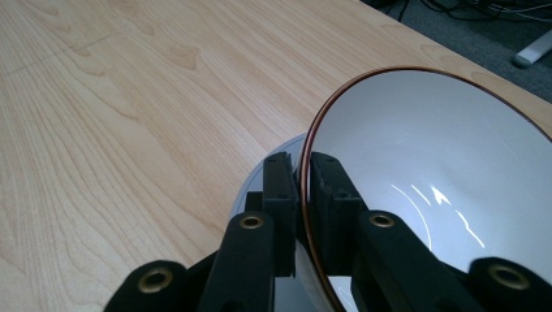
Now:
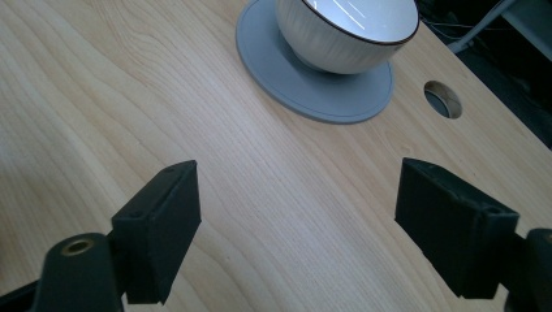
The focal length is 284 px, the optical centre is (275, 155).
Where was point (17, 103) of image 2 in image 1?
out of view
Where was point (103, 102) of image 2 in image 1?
out of view
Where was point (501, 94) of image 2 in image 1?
out of view
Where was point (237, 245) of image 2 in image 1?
out of view
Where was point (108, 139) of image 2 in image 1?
out of view
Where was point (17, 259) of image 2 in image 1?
out of view
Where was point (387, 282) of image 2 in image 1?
out of view
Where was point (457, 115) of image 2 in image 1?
out of view
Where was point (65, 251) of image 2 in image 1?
on the gripper
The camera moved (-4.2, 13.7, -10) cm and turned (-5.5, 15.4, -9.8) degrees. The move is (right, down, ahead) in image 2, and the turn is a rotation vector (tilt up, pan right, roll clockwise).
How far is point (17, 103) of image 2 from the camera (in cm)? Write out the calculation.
Same point in image 1: out of view, so can't triangulate
Estimated depth ≈ 16.8 cm
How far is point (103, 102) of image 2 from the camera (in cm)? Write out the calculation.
Same point in image 1: out of view, so can't triangulate
Estimated depth ≈ 18.5 cm
